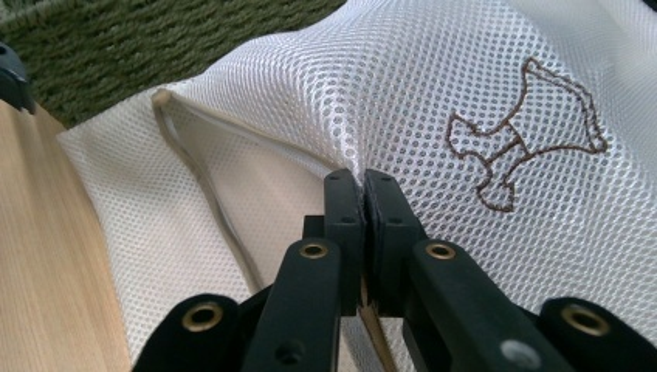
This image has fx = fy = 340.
How much more depth does the spot at 138,230 have than the spot at 465,143 in inches? Format: JSON
Answer:
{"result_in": 3.3}
Depth reading at the spot at 276,87 in inches? Format: JSON
Answer:
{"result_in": 5.8}
Where along the depth axis is the drawstring @ 200,179, counting from the camera in inches? Format: JSON
Answer:
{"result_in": 9.5}
Taking 10 inches as the threshold, is the spot at 515,84 beyond it from the camera? Format: JSON
Answer:
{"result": false}
If I'm looking through this camera, how far away is the spot at 34,27 in inches? Format: JSON
Answer:
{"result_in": 7.3}
Straight-line distance, the drawstring @ 200,179 to the spot at 138,230 in inches? Format: JSON
Answer:
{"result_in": 2.2}
If I'm looking through this camera, how far away is the spot at 636,191 in inches? Format: JSON
Answer:
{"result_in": 5.8}
Based on this photo, what's the distance between the spot at 636,191 and the spot at 589,223 in inches? Format: JSON
Answer:
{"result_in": 0.9}
